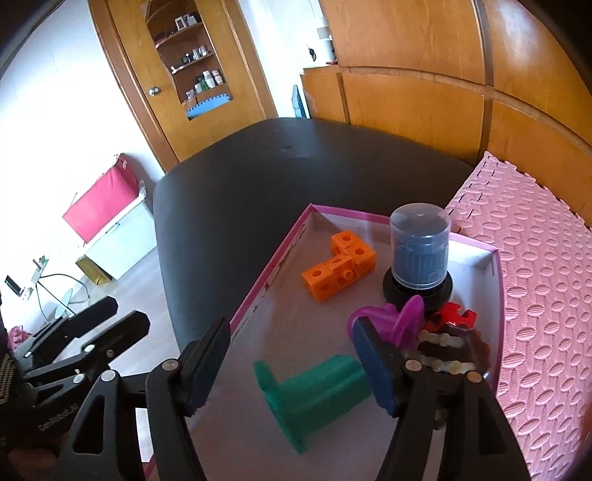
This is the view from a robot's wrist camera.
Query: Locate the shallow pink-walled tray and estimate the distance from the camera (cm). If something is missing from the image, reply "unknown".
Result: [259, 281], 17.4 centimetres
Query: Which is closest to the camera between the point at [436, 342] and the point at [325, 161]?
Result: point at [436, 342]
